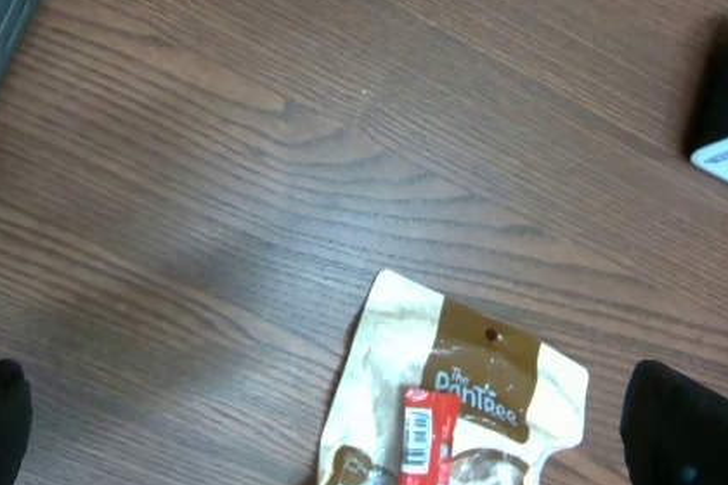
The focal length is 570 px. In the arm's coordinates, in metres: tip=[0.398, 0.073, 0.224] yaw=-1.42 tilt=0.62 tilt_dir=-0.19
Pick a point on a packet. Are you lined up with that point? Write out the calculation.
Packet: at (429, 345)
Spot straight below the gripper: (221, 301)
Offset right in the image ~ 0.118 m
Offset up in the image ~ -0.025 m
Image right, in the arm's axes = (cos(yaw), sin(yaw)) = (cos(-1.42), sin(-1.42)) = (0.150, -0.989)
Image up, in the arm's axes = (-sin(yaw), cos(yaw)) = (0.989, 0.150)
Move = offset right * image right + offset up * image up = 0.118 * (0.150, -0.989) + (-0.025) * (0.989, 0.150) = (-0.007, -0.120) m
Target = tip + move = (0.398, 0.073) + (-0.007, -0.120) = (0.391, -0.047) m
Distance to move = sqrt((-0.007)**2 + (-0.120)**2) = 0.120 m
Lined up (within 0.02 m)? 0.120 >= 0.02, so no
